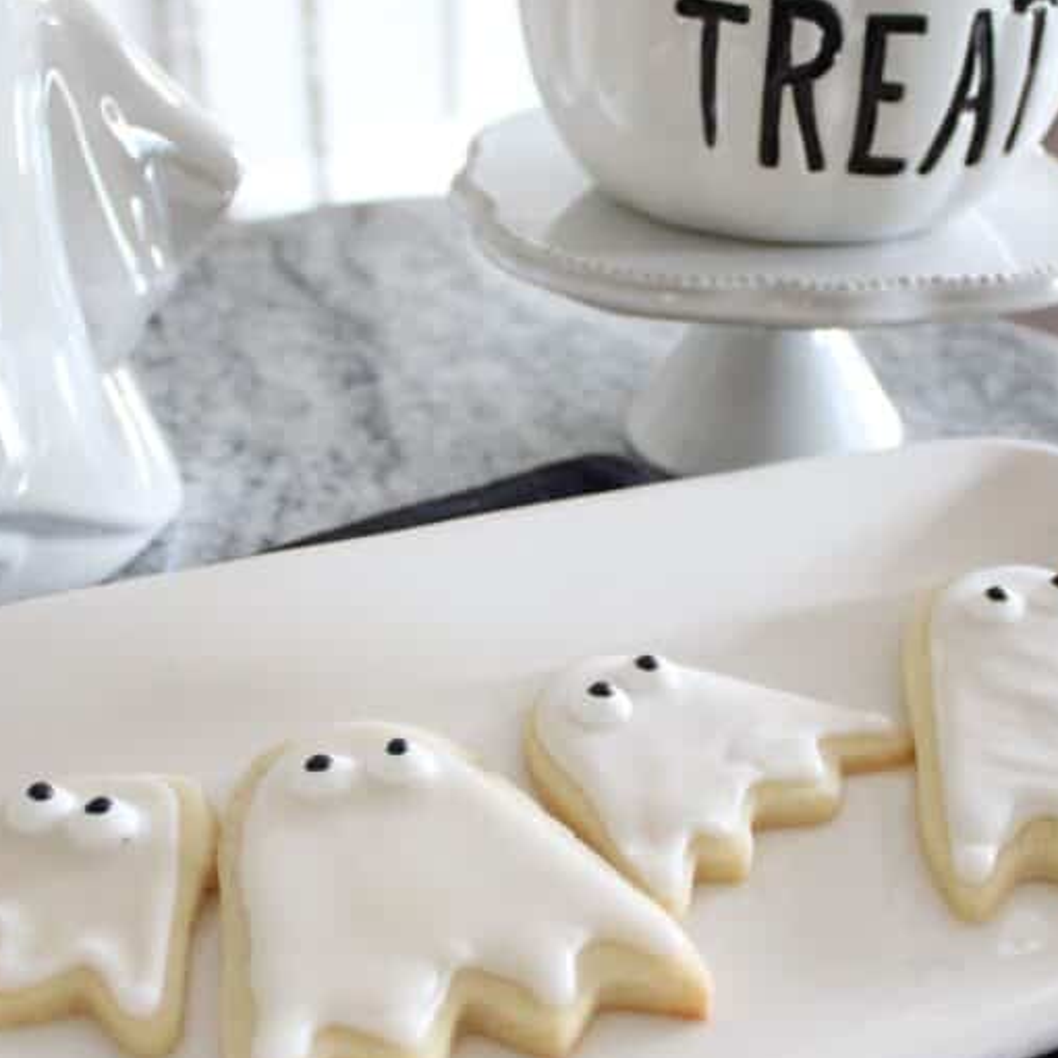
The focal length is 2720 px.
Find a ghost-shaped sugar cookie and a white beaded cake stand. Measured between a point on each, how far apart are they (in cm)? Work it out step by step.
Ghost-shaped sugar cookie: pixel (415, 924), depth ~ 54.0 cm
White beaded cake stand: pixel (772, 295), depth ~ 70.1 cm
Difference across the image ~ 16.1 cm
Depth difference = 70.1 - 54.0 = 16.1 cm
Total distance = sqrt(difference across the image**2 + depth difference**2) = sqrt(16.1**2 + 16.1**2) = 22.8 cm
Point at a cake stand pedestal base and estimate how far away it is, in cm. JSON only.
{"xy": [762, 399], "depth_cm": 76.1}
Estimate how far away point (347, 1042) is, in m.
0.522
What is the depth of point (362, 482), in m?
0.776
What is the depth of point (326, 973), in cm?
53.1
